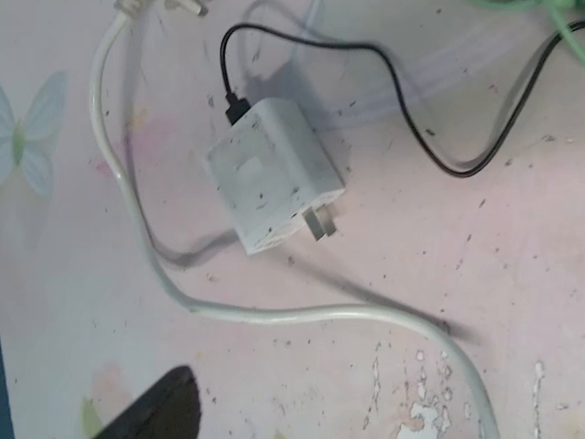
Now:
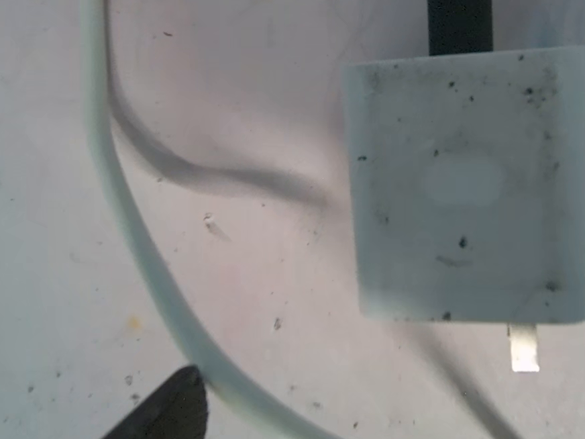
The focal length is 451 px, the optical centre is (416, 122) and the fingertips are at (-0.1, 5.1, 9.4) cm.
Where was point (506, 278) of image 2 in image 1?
[280, 199]
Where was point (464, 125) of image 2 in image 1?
[241, 152]
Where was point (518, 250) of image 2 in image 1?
[279, 184]
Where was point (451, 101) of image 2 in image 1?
[234, 146]
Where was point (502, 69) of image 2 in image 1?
[243, 124]
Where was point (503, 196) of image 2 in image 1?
[264, 167]
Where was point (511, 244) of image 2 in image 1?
[276, 184]
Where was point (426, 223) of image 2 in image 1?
[246, 197]
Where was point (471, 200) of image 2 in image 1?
[255, 177]
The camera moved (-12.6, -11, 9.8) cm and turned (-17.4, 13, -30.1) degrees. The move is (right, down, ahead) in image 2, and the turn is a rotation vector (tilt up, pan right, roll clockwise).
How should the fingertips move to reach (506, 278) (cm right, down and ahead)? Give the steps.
In image 1: (280, 199)
Lens distortion: small
With the camera's turn undone = (280, 199) rotated by (17.4, -13, 30.1) degrees = (172, -51)
Shift in x = 172 - 506 = -334 px
Pixels from centre = 172 - 416 = -244 px
Depth = (focal length * move right - pixels from centre * move ahead) / shift = (451 * (-12.6) - (-244) * 9.8) / (-334) = (-5682.6 - (-2391.2)) / (-334) = -3291.4 / (-334) = 9.9 cm
Right of the camera ≈ 2.0 cm
Down from the camera ≈ 3.2 cm
Offset = (right, down, depth) - fingertips = (2.0, 3.2, 9.9) - (-0.1, 5.1, 9.4) = (2.1, -1.9, 0.5) cm
Is that point where the fingertips would close? maybe
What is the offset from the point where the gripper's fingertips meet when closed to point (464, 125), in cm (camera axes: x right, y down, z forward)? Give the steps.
In image 1: (241, 152)
Lens distortion: small
With the camera's turn undone = (241, 152) rotated by (17.4, -13, 30.1) degrees = (148, -128)
Shift in x = 148 - 464 = -316 px
Pixels from centre = 148 - 416 = -268 px
Depth = (focal length * move right - pixels from centre * move ahead) / shift = (451 * (-12.6) - (-268) * 9.8) / (-316) = (-5682.6 - (-2626.4)) / (-316) = -3056.2 / (-316) = 9.7 cm
Right of the camera = (x - centre x) * depth / focal length = (464 - 416) * 9.7 / 451 = 1.0 cm
Down from the camera = (y - centre y) * depth / focal length = (125 - 122) * 9.7 / 451 = 0.1 cm
Offset = (right, down, depth) - fingertips = (1.0, 0.1, 9.7) - (-0.1, 5.1, 9.4) = (1.1, -5.0, 0.3) cm
Is that point where the fingertips would close? no
